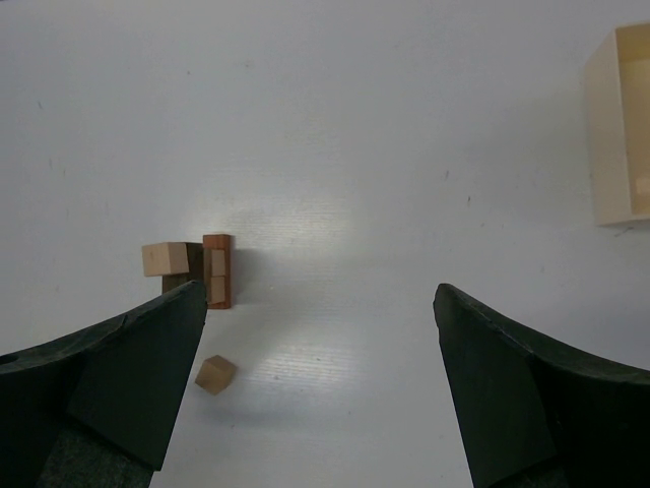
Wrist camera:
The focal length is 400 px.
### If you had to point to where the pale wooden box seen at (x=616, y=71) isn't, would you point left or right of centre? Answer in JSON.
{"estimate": "left"}

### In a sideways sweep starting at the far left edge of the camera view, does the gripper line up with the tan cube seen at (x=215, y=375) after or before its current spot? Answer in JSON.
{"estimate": "before"}

